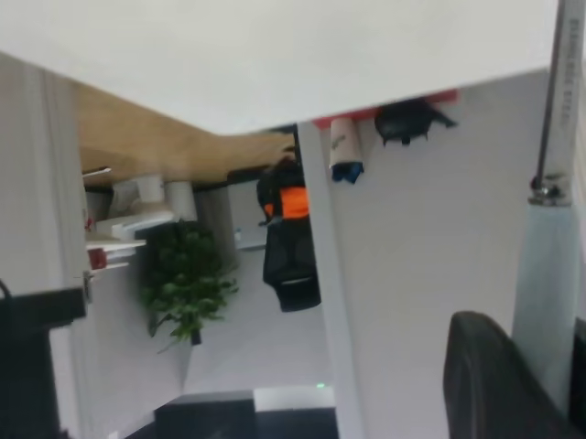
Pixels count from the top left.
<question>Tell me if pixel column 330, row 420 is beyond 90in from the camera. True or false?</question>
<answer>true</answer>
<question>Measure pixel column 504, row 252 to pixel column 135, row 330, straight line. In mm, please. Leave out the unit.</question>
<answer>3142</answer>
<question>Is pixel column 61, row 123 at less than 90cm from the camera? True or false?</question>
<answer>false</answer>
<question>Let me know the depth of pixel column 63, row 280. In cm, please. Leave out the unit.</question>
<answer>153.3</answer>
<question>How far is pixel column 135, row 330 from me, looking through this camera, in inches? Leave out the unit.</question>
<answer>151.6</answer>
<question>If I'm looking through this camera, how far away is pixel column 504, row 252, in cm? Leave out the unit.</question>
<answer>119.9</answer>
